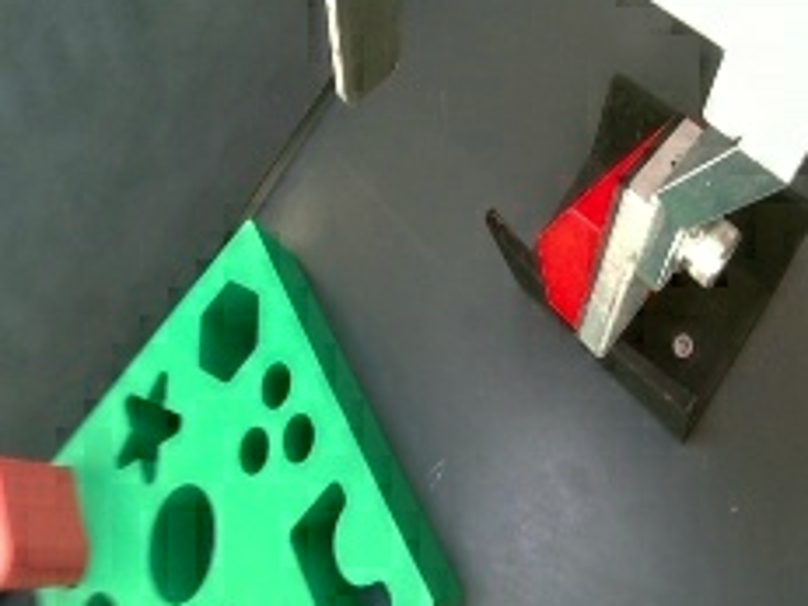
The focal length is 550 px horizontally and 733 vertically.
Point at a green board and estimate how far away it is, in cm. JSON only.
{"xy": [264, 558], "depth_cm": 31.2}
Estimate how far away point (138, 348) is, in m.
0.440
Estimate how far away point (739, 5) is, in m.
0.069
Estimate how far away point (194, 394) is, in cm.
36.0
